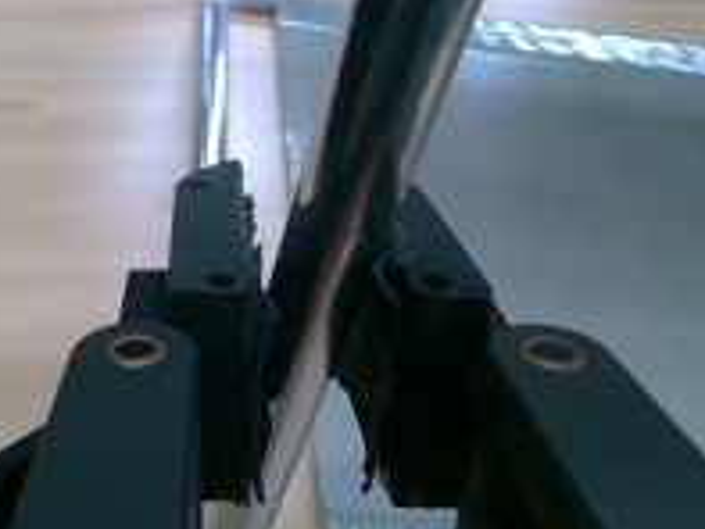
Work out how far the point at x=241, y=373 is from the camera's viewpoint.
(A) 35mm (B) 53mm (C) 80mm (D) 23mm
(C) 80mm
I'm trying to figure out if the point at x=302, y=33 or the shiny pole at x=402, y=23 is closer to the camera. Which?
(A) the point at x=302, y=33 (B) the shiny pole at x=402, y=23
(B) the shiny pole at x=402, y=23
Estimate how far from the lens the point at x=144, y=184 is.
(A) 151mm (B) 229mm
(B) 229mm
Distance of the point at x=373, y=141 from the lens?
(A) 323mm (B) 37mm (C) 157mm (D) 77mm
(D) 77mm
farther from camera: the point at x=241, y=26 or the point at x=470, y=394?
(A) the point at x=470, y=394 (B) the point at x=241, y=26
(B) the point at x=241, y=26
